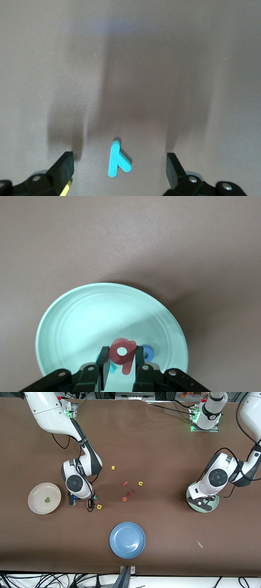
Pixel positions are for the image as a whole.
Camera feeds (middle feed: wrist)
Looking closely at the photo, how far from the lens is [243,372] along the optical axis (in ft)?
0.707

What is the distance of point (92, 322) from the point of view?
0.212 m

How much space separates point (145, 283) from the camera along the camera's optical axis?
200mm

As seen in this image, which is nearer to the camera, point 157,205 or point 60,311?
point 157,205

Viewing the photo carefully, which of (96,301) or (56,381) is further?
(96,301)

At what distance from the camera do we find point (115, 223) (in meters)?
0.188

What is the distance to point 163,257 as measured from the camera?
191 millimetres

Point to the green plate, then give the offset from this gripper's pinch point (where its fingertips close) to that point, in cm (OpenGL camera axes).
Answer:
(73, 318), offset (-6.7, 3.2, -4.7)

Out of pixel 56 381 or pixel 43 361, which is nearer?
pixel 56 381

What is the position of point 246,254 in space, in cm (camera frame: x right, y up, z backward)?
(13.4, 4.8, -18.2)

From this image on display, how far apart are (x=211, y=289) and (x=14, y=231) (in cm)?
26.1

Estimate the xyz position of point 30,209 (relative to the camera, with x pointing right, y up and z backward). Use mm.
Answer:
(-125, 106, -193)

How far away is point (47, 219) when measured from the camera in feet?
0.636

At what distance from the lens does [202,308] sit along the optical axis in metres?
0.201

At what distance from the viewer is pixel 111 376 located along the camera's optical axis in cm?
22.8

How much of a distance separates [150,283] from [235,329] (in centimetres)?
12.6

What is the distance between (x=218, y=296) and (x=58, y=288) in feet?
0.682

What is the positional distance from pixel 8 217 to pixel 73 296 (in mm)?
129
